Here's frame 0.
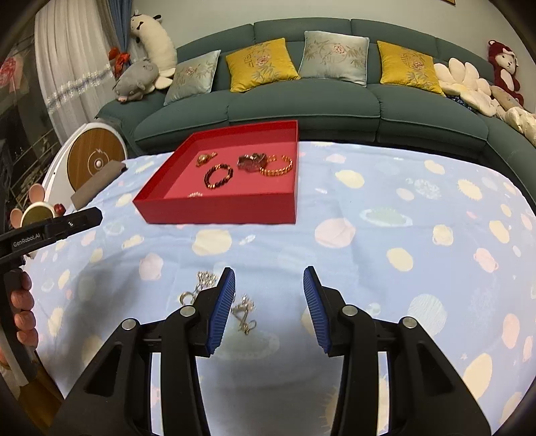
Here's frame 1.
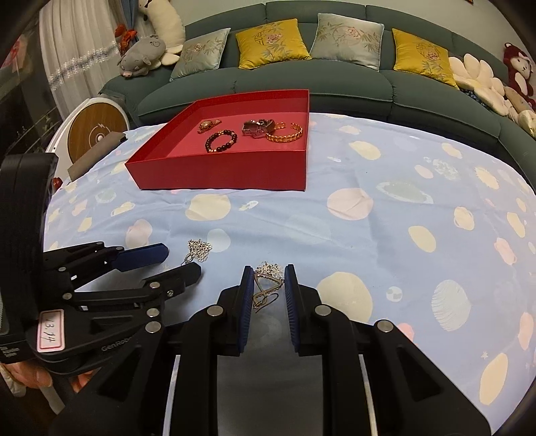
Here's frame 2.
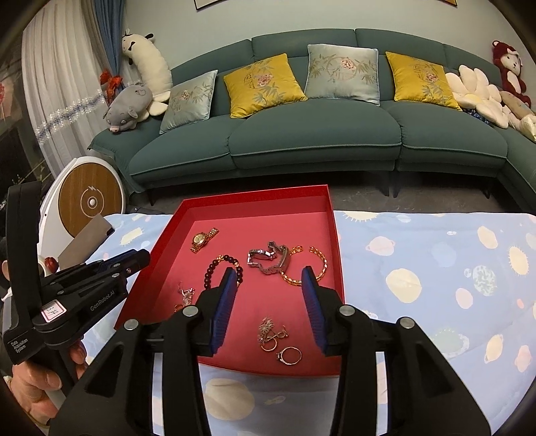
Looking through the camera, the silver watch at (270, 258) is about 25.5 centimetres away.
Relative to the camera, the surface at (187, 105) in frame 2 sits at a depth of 106.5 centimetres.
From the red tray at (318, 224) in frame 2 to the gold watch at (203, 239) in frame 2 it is 17.1 centimetres.
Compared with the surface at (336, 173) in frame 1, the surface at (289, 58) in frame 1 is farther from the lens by 67.1 centimetres.
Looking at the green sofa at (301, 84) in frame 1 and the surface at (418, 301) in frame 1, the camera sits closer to the surface at (418, 301) in frame 1.
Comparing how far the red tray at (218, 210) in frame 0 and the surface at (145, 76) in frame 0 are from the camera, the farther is the surface at (145, 76) in frame 0.
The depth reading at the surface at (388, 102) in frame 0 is 68.6 centimetres.
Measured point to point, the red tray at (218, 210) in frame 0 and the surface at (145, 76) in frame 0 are 142.9 centimetres apart.
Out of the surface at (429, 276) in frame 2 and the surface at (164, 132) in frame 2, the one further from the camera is the surface at (164, 132) in frame 2.
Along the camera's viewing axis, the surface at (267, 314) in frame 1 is 13.7 centimetres out.
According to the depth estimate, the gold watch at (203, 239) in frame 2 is 29.8 centimetres from the camera.
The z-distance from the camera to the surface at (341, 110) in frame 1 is 75.2 centimetres.
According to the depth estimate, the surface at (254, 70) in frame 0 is 99.5 centimetres from the camera.
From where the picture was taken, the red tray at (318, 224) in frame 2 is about 29.1 centimetres away.
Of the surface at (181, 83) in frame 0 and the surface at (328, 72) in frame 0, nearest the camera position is the surface at (328, 72) in frame 0.
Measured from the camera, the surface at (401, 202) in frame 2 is 80.9 centimetres away.
